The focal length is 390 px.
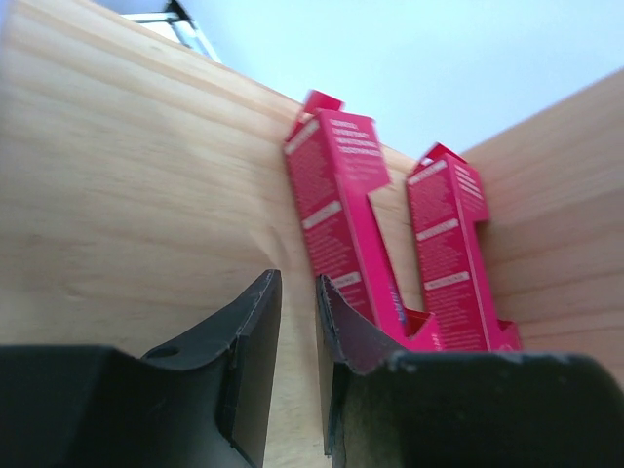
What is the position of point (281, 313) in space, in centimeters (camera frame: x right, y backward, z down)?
(-1.2, -15.9, 3.1)

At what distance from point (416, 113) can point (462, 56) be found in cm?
6.3

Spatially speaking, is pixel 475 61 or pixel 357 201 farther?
pixel 475 61

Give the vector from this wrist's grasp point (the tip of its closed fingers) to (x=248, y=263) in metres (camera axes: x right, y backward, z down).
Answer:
(-0.020, -0.007, -0.007)

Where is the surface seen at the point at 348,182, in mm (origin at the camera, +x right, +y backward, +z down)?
(16, -161, -23)

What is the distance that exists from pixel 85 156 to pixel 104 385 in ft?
0.397

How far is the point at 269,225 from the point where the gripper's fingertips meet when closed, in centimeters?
3.3

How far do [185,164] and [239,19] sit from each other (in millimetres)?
372

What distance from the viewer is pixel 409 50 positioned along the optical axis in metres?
0.361

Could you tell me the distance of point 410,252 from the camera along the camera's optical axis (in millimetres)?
226

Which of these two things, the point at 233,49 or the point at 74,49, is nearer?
the point at 74,49

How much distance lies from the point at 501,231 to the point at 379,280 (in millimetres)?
115

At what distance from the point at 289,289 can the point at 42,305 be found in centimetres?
8.8

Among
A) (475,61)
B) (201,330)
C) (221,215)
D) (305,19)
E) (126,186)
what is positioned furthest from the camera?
(305,19)

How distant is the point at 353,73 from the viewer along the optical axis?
400mm

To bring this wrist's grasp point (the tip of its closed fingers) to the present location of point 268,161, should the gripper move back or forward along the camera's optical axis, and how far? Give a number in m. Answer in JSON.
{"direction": "forward", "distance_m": 0.032}

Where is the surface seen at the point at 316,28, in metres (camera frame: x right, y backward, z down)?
(0.007, -0.402, -0.221)

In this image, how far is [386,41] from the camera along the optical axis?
370mm

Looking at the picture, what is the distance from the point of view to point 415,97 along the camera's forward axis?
1.222 feet

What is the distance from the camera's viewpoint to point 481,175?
0.245 metres

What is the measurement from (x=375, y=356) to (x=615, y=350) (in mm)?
162

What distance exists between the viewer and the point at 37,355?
0.110 feet

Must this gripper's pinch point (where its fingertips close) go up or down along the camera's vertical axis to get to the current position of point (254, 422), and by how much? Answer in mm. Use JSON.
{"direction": "down", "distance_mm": 28}

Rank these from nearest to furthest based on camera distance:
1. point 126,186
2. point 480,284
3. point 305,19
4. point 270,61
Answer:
point 126,186, point 480,284, point 305,19, point 270,61

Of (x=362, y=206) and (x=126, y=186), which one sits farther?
(x=362, y=206)

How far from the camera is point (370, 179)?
0.565 feet

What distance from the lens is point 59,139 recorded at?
12.7 centimetres
